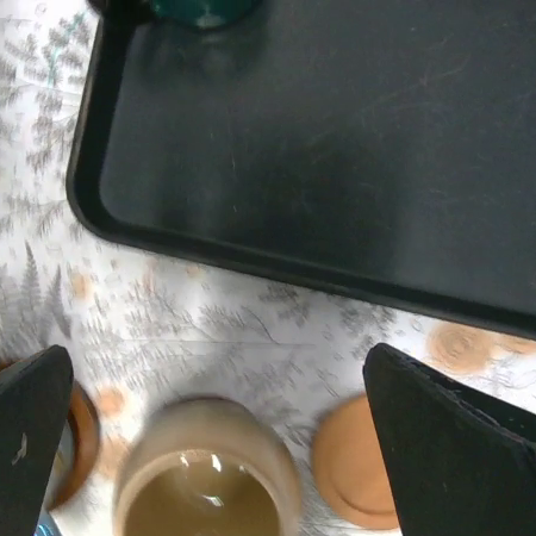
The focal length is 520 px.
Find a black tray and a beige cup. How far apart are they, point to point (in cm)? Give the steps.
Black tray: at (388, 151), depth ≈ 32.7 cm
Beige cup: at (206, 497), depth ≈ 34.0 cm
Gap in the image plane ≈ 25.3 cm
Depth gap = 34.0 - 32.7 = 1.3 cm
Straight-line distance = √(gap in the image plane² + depth gap²) = √(25.3² + 1.3²) = 25.3 cm
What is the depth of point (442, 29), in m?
0.32
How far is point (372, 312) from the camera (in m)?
0.33
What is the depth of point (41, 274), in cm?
34.7
